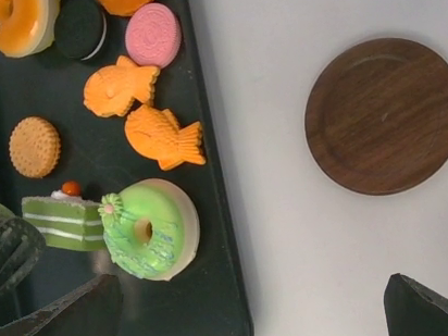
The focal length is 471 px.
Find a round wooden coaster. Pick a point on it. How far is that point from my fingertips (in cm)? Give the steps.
Where the fingertips would meet: pixel (253, 283), depth ≈ 14.9 cm
Round wooden coaster: pixel (384, 116), depth ≈ 26.6 cm
Ahead = object depth − fingertip depth = 26.6 − 14.9 = 11.7 cm
Right of the fingertips ≈ 7.3 cm
Down from the fingertips ≈ -8.2 cm
Total distance = √(ahead² + right² + down²) = √(11.7² + 7.3² + (-8.2)²) = 16.0 cm
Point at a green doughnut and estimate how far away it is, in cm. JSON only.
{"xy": [146, 231], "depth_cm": 31.3}
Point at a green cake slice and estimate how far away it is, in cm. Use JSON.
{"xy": [64, 222], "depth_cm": 33.3}
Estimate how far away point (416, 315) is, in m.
0.12
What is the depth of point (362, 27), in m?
0.27
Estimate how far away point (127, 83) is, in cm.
32.7
